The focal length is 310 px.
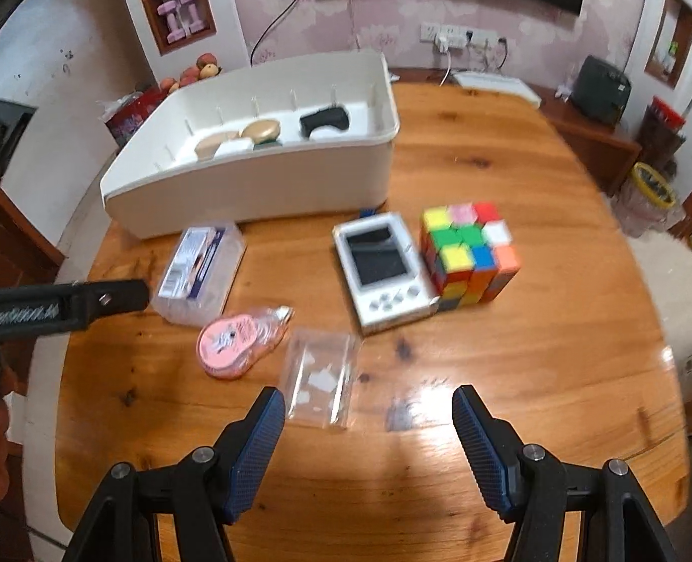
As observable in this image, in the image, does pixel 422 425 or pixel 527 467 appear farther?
pixel 422 425

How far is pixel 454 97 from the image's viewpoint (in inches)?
15.88

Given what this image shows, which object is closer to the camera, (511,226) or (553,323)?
(553,323)

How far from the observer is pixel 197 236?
0.25m

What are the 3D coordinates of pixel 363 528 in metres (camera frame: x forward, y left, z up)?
(0.150, -0.008, -0.156)

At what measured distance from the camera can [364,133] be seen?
0.35 m

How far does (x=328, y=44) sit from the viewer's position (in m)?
1.04

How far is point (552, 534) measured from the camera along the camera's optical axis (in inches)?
1.47

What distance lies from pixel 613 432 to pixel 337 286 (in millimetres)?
257

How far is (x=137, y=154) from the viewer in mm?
300

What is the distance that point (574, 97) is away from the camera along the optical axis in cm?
94.0

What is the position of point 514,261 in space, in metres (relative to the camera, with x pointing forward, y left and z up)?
(0.178, -0.108, 0.015)

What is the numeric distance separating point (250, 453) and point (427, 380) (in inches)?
5.81

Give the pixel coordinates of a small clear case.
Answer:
(321,375)

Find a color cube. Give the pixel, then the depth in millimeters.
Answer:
[471, 252], 182 millimeters

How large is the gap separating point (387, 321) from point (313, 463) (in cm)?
10.8

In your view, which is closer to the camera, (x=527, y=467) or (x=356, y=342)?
(x=527, y=467)

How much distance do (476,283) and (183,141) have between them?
1.472 ft

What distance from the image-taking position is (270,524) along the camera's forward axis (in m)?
0.16

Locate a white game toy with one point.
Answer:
(380, 267)
